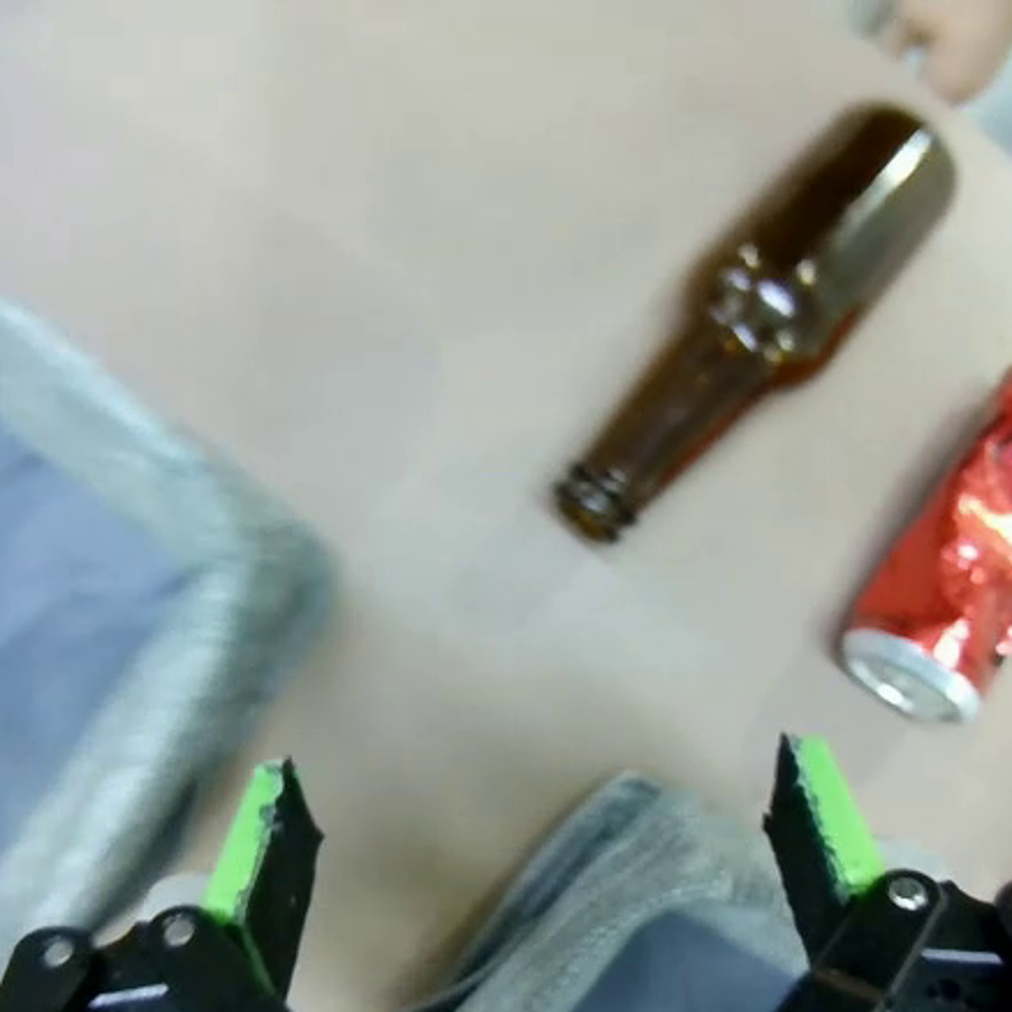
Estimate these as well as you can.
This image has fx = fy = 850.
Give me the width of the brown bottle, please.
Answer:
4.5 centimeters
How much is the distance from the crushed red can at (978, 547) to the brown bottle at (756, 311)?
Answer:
10.4 centimeters
